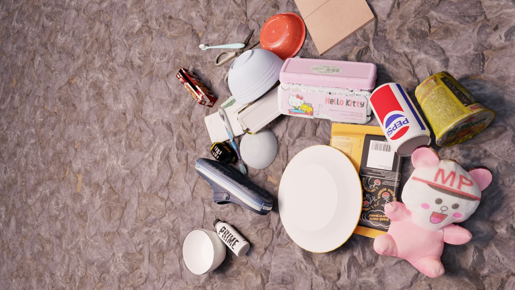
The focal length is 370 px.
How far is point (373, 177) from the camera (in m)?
0.737
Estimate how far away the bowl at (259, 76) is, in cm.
87.8
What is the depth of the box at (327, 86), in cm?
79.9
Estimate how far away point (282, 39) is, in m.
0.892
